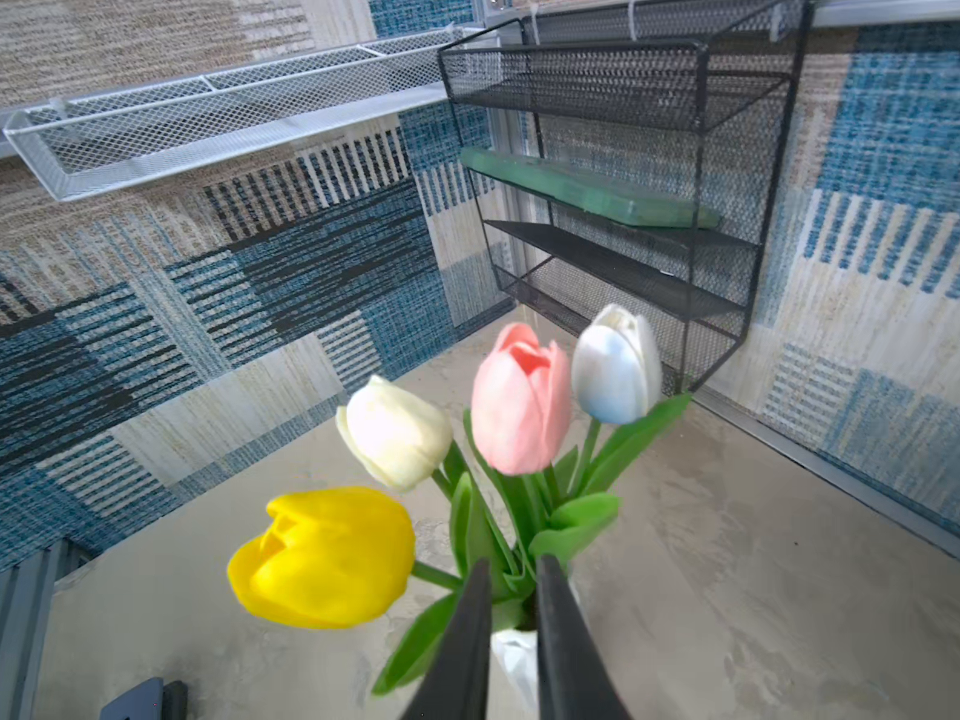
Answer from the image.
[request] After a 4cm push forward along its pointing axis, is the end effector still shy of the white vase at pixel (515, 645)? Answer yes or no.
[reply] yes
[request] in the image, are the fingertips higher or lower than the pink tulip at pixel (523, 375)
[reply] The fingertips are lower in the image.
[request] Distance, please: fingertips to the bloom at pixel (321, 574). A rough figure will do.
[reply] It measures 2in.
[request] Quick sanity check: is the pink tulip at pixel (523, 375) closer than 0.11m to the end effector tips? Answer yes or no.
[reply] yes
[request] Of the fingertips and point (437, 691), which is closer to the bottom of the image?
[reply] Point (437, 691) is nearer the bottom of the image than the fingertips.
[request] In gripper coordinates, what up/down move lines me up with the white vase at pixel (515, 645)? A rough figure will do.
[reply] You'd move 5in down.
